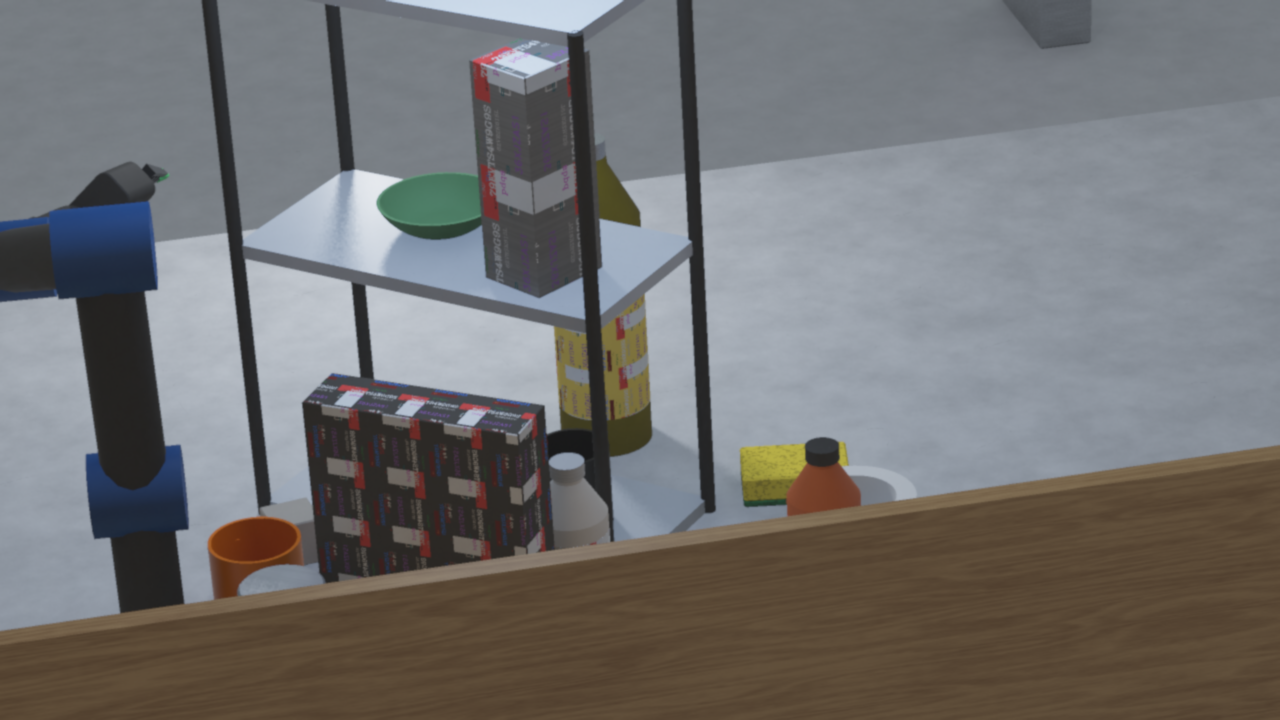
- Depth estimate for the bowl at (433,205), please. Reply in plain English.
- Looking through the camera, the bowl at (433,205) is about 3.38 m away.
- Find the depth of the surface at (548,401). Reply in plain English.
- The distance from the camera to the surface at (548,401) comes out to 3.64 m.
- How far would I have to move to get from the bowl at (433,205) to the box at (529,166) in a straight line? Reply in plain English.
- The distance from the bowl at (433,205) to the box at (529,166) is 0.24 m.
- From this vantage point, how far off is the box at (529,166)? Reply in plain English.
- From the viewpoint of this photo, the box at (529,166) is 3.16 m away.
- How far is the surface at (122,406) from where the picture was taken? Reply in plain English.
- In camera coordinates, the surface at (122,406) has a depth of 3.05 m.
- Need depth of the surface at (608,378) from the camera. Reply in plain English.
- The surface at (608,378) is at a depth of 3.50 m.
